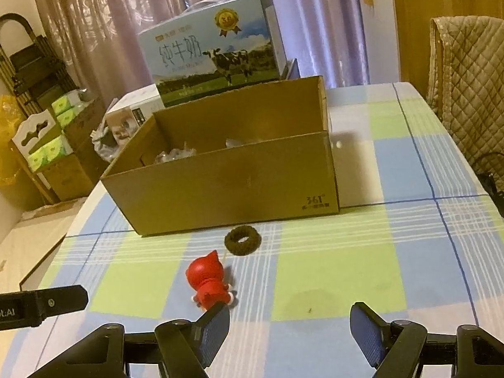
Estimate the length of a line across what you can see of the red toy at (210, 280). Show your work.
Physical size ≈ 4.1 cm
Edge pixels: (192, 288), (224, 276)
Apparent size = √((224 − 192)² + (288 − 276)²) = 34 px
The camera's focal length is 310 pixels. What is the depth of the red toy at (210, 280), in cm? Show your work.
Depth = focal length × physical size ÷ apparent size = 310 × 4.1 ÷ 34 = 37.4 cm
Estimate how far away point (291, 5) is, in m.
1.199
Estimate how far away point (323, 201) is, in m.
0.409
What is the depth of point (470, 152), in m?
0.728
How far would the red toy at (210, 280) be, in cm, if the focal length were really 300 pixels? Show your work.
Depth = focal length × physical size ÷ apparent size = 300 × 4.1 ÷ 34 = 36.2 cm
